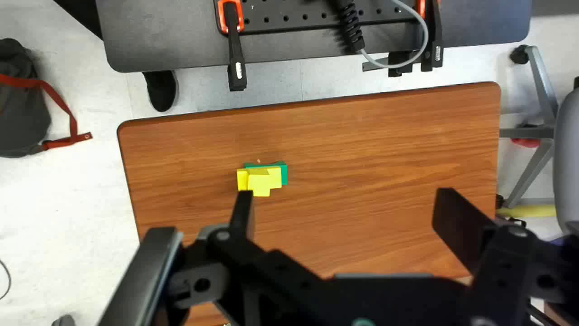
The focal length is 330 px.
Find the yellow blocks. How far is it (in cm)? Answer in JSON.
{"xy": [260, 181], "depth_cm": 45.5}
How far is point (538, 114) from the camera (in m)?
1.384
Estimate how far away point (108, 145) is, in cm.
117.6
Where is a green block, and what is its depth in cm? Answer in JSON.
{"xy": [284, 174], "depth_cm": 49.1}
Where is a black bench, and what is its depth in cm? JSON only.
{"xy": [159, 40], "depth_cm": 45.3}
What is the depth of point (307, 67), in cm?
121.3
